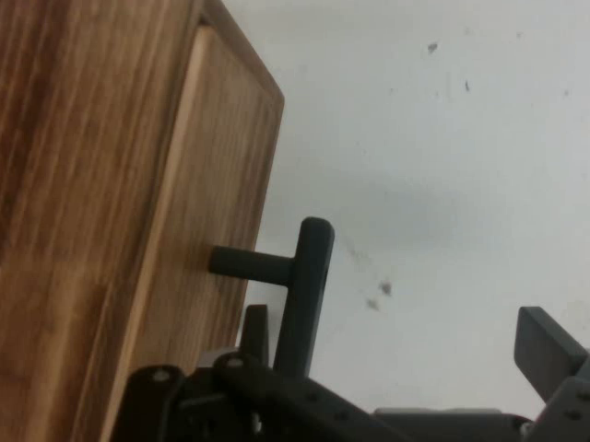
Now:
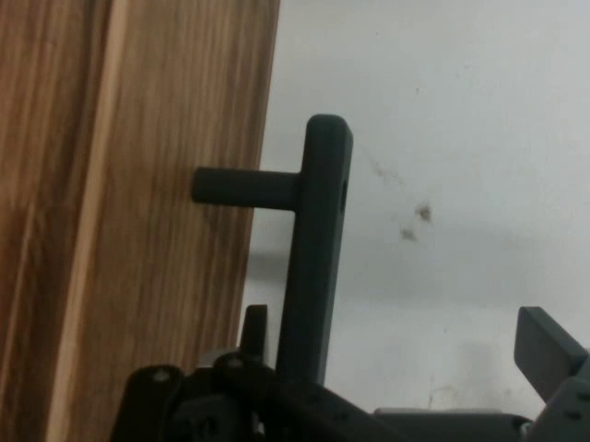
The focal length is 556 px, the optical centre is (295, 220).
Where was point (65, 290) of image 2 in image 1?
[124, 343]
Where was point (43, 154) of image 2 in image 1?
[120, 247]
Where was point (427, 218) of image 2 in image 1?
[387, 292]
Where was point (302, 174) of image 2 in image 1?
[295, 259]
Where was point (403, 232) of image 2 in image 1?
[368, 302]
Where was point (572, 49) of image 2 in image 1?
[504, 172]
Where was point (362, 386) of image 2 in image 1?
hidden
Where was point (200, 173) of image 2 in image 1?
[216, 250]
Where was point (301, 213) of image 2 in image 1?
[293, 290]
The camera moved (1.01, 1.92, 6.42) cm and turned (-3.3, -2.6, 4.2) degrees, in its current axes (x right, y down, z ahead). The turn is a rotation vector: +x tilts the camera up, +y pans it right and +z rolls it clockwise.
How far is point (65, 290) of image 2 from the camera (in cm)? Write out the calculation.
Match in image 1: (124, 343)
Lens distortion: small
Corrected for the turn = (124, 343) rotated by (3.3, 2.6, -4.2) degrees = (161, 319)
Parallax in x = 161 - 65 = 96 px
Pixels from centre = 161 - 295 = -134 px
Depth = (focal length * move right - pixels from centre * move ahead) / parallax = (556 * 1.01 - (-134) * 6.42) / 96 = (561.56 - (-860.28)) / 96 = 1421.84 / 96 = 14.8 cm
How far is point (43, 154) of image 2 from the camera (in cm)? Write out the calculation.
Match in image 1: (120, 247)
Lens distortion: small
Corrected for the turn = (120, 247) rotated by (3.3, 2.6, -4.2) degrees = (149, 226)
Parallax in x = 149 - 43 = 106 px
Pixels from centre = 149 - 295 = -146 px
Depth = (focal length * move right - pixels from centre * move ahead) / parallax = (556 * 1.01 - (-146) * 6.42) / 106 = (561.56 - (-937.32)) / 106 = 1498.88 / 106 = 14.1 cm
